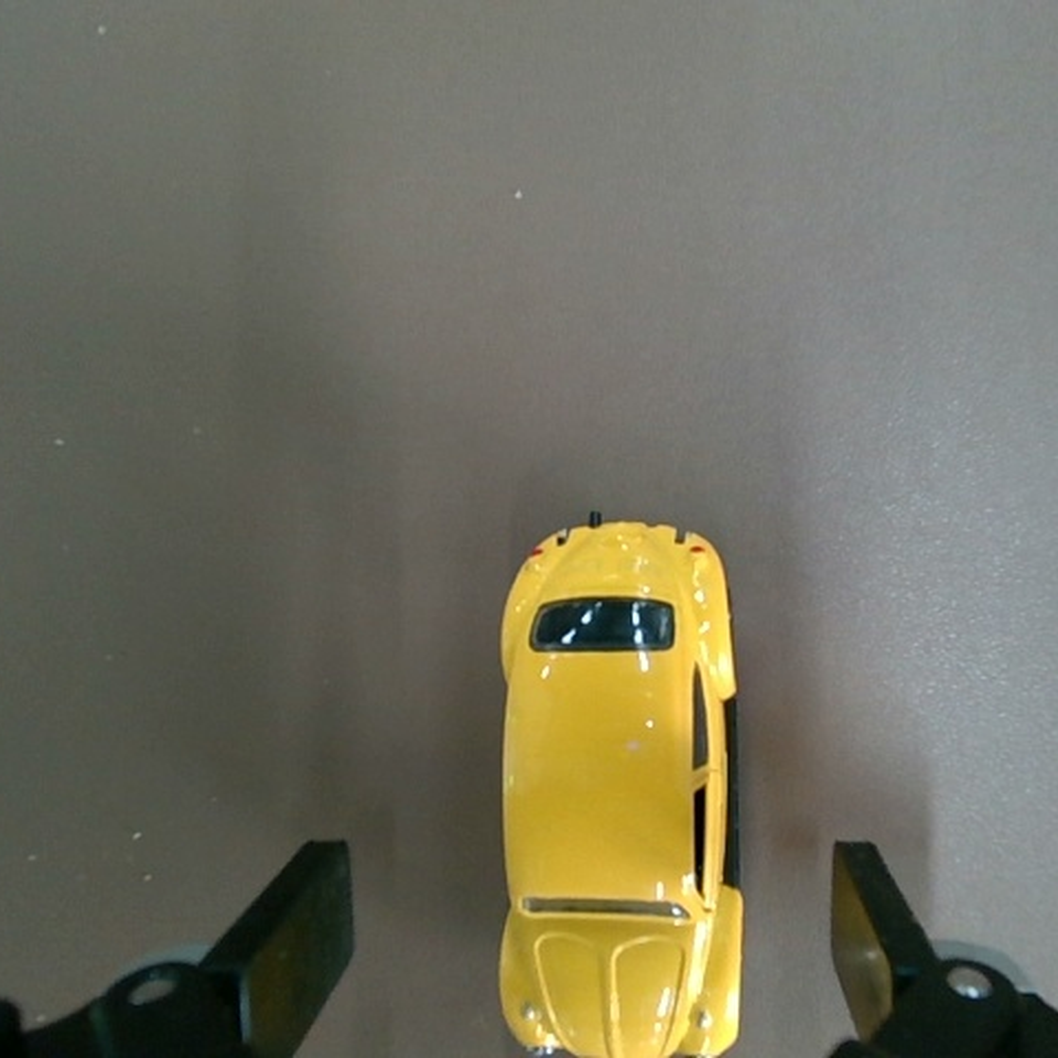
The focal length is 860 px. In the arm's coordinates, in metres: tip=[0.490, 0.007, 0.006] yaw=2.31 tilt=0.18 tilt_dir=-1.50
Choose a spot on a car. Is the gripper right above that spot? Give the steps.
Car: pixel (622, 935)
Where the gripper would land: (592, 861)
Error right in the image ≈ 0.008 m
Error up in the image ≈ -0.009 m
Image right, in the arm's axes = (cos(yaw), sin(yaw)) = (cos(2.31), sin(2.31)) = (-0.674, 0.739)
Image up, in the arm's axes = (-sin(yaw), cos(yaw)) = (-0.739, -0.674)
Move = error right · image right + error up · image up = 0.008 · (-0.674, 0.739) + (-0.009) · (-0.739, -0.674) = (0.001, 0.012) m
New position = tip + move = (0.490, 0.007) + (0.001, 0.012) = (0.491, 0.019) m
Distance to move = √(0.001² + 0.012²) = 0.012 m
Lined up (within 0.02 m)? 0.012 < 0.02, so yes
